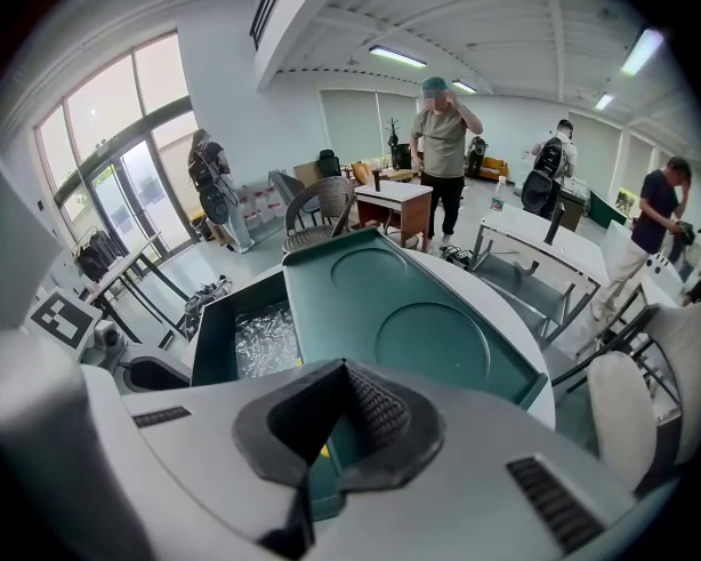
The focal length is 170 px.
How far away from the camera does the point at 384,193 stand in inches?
50.39

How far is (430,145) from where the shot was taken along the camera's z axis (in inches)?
47.13

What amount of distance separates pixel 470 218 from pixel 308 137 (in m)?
3.49

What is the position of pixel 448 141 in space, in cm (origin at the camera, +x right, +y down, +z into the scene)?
(82.6, -116.4, 109.2)

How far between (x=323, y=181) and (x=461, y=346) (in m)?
1.24

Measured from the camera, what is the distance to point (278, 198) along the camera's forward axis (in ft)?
9.01

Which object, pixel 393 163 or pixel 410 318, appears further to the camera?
pixel 393 163

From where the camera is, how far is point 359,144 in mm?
3595

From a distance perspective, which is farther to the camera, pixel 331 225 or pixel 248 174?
pixel 248 174

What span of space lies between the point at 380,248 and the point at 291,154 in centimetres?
387.3

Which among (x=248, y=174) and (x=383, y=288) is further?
(x=248, y=174)

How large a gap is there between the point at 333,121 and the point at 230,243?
3408 millimetres

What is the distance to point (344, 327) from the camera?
0.14 m

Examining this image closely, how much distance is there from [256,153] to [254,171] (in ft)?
1.17

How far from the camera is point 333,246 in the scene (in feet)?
0.71

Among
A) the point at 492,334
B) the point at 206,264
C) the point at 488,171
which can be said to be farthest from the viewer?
the point at 488,171

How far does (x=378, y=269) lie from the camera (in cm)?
17.3

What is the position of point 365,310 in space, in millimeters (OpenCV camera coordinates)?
(13, 25, 143)

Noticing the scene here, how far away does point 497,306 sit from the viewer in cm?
20.2

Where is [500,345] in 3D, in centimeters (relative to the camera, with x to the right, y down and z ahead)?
(11.5, 5.1, 10.4)

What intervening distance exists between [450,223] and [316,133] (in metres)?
3.34

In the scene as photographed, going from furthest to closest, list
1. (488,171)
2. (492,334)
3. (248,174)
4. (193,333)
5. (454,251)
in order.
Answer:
(488,171) → (248,174) → (454,251) → (193,333) → (492,334)

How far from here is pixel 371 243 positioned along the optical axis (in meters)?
0.22
